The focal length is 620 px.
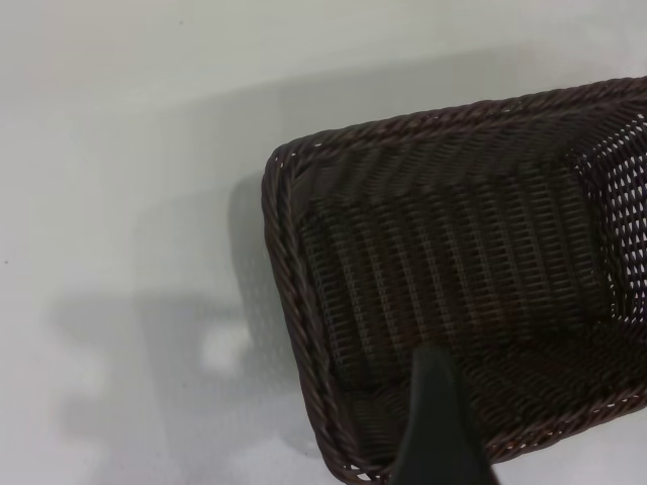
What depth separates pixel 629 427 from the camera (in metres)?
0.50

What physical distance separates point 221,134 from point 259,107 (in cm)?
3.5

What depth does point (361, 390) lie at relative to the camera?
16.63 inches

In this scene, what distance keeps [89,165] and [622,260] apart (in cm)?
39.4

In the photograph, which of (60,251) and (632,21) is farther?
(632,21)

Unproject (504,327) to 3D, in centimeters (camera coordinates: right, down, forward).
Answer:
(12.9, 5.8, 46.1)

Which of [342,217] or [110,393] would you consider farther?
[342,217]

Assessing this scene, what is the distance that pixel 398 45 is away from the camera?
19.48 inches

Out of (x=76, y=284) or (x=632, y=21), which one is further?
(x=632, y=21)

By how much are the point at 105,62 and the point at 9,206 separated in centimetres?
11.9

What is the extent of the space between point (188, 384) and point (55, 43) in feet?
0.82

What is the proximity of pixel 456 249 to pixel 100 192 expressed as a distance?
25.6 cm

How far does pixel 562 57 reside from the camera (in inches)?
20.96

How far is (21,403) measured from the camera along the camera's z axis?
389mm

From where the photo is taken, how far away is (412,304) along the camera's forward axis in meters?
0.45

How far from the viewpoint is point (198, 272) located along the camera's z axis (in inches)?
16.88

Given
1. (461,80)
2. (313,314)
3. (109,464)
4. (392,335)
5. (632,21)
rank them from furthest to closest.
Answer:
(632,21) → (461,80) → (392,335) → (109,464) → (313,314)

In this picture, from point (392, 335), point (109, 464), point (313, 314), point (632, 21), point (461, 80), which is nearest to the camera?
point (313, 314)

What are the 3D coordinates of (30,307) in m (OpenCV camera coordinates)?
(-0.191, 0.037, 0.399)

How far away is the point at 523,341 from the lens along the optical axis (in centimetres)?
46.2

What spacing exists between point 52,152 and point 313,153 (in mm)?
188

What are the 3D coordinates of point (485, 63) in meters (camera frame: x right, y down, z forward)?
(0.128, -0.154, 0.513)

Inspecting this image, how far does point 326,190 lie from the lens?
1.386ft
